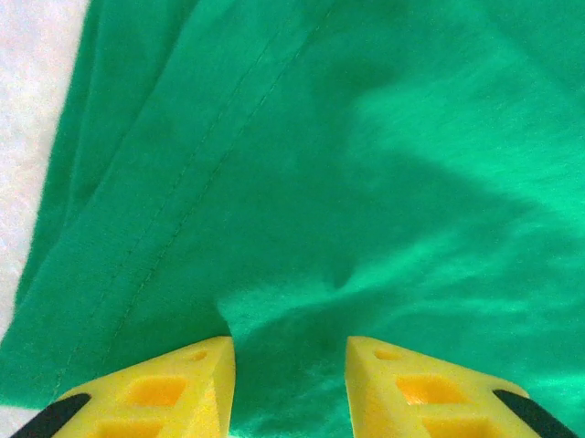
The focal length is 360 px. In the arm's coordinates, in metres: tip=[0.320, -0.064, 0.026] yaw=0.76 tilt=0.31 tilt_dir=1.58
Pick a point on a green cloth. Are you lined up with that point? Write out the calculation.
Green cloth: at (289, 177)
Going straight down, the gripper lands at: (285, 342)
Gap right in the picture: about 0.001 m
Gap up in the picture: about 0.046 m
Picture right, in the arm's axes = (cos(yaw), sin(yaw)) = (cos(0.76), sin(0.76)) = (0.725, 0.689)
Picture up, in the arm's axes = (-sin(yaw), cos(yaw)) = (-0.689, 0.725)
Move = gap right * picture right + gap up * picture up = 0.001 * (0.725, 0.689) + 0.046 * (-0.689, 0.725) = (-0.031, 0.034) m
Target = tip + move = (0.320, -0.064) + (-0.031, 0.034) = (0.289, -0.030) m
Distance to move = sqrt((-0.031)^2 + 0.034^2) = 0.046 m
Lined up (within 0.02 m)? 0.046 >= 0.02, so no
